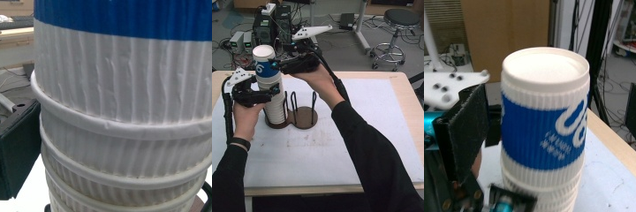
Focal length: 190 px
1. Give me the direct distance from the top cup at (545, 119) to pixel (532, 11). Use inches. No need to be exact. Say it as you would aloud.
Sixty-seven inches.
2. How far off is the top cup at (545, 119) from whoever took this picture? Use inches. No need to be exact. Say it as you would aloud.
Five inches.
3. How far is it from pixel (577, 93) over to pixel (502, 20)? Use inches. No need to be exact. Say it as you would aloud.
Sixty-six inches.
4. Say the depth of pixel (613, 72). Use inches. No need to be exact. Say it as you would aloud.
Eighty-six inches.
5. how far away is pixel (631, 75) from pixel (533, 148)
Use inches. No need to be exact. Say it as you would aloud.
Ninety-one inches.
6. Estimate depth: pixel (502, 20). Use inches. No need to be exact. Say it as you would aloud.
Sixty-three inches.
